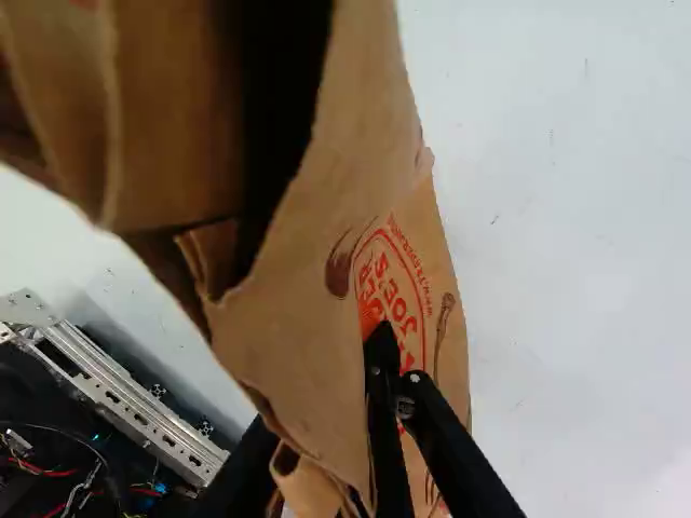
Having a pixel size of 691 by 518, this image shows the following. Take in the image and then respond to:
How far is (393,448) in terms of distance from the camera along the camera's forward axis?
0.094 meters

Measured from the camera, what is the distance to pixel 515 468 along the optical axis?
0.483 meters

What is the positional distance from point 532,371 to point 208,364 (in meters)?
0.530

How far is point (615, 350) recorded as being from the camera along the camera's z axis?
400 millimetres

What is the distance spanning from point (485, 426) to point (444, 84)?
0.531 metres

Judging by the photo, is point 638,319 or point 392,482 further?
point 638,319

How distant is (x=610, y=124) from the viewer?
0.306 m

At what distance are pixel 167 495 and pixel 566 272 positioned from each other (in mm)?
669

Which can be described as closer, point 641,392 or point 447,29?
point 447,29

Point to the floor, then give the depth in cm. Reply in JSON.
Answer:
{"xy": [561, 269], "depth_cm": 36.2}

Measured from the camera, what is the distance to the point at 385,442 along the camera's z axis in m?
0.096

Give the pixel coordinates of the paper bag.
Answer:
[290, 324]

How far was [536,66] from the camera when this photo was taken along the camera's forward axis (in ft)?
0.955

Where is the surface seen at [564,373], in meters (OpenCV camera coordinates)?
(0.339, 0.170, 0.415)

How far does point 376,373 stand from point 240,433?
0.471 metres

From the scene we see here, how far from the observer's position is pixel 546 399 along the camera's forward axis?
43.2cm

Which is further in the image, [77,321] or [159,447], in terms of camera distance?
[77,321]

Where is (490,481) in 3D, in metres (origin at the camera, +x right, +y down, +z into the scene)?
(0.044, 0.069, 0.083)

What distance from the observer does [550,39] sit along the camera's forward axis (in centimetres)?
28.2
